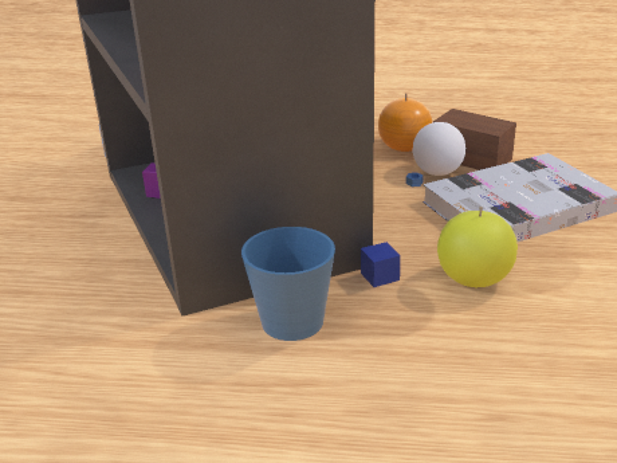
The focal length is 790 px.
viewer distance to the ball at (439, 148): 95.7 centimeters
sensor-to-book at (526, 195) distance: 89.5 centimeters
camera range to the spot at (364, 212): 78.3 centimeters
Euclidean distance the cube at (380, 265) to the ball at (439, 148): 24.5 centimeters
distance from camera to the spot at (467, 165): 101.9 centimeters
camera depth of the cube at (380, 265): 77.3 centimeters
the block at (483, 138) camera range: 98.9 centimeters
